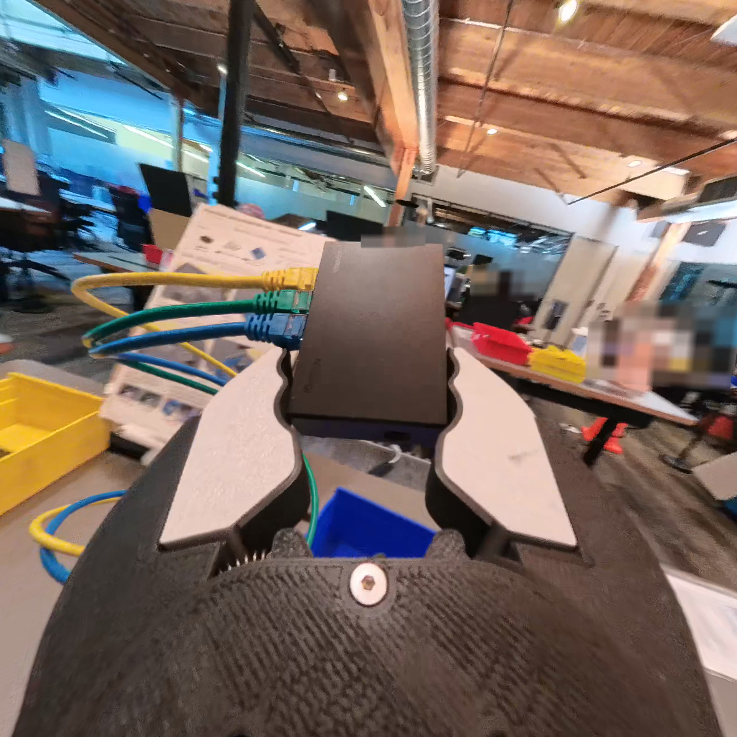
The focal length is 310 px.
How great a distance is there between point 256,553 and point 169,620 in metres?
0.02

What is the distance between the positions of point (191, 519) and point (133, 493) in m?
0.02

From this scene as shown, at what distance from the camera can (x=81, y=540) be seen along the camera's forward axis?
448mm

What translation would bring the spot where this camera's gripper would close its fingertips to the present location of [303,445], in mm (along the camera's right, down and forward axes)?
(-281, 343, 1196)

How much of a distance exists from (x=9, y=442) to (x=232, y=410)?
77.9 cm

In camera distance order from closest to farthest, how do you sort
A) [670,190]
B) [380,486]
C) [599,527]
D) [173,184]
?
[599,527]
[380,486]
[173,184]
[670,190]

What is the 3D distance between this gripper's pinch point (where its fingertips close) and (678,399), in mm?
4053

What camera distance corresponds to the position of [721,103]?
117.87 inches

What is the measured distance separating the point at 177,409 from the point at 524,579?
592 millimetres

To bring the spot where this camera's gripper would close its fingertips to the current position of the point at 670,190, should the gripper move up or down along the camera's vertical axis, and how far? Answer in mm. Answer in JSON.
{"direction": "up", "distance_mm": 2775}

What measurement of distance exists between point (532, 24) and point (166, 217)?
3888 mm

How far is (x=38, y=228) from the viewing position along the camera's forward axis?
2910 millimetres

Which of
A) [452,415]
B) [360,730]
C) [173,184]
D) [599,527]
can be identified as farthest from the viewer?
[173,184]

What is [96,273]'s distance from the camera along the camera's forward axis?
3.90m

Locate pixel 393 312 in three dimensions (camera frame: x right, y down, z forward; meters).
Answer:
(0.009, -0.021, 0.117)

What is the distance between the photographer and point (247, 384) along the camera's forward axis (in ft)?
0.34

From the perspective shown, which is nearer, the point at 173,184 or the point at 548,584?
the point at 548,584

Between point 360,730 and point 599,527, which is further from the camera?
point 599,527

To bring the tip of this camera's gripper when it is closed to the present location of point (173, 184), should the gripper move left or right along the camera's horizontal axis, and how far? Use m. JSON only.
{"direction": "left", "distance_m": 1.053}

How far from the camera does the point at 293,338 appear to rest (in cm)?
12.5

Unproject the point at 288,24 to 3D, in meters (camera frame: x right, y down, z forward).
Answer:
(-0.912, -3.918, 3.524)

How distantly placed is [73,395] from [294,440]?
0.73 m

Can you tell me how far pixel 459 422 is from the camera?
0.09 m

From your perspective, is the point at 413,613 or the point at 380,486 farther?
the point at 380,486

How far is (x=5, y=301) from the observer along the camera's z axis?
2.63 meters

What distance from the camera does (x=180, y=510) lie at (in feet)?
0.21

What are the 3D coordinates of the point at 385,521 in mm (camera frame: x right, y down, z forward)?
(28, 251, 508)
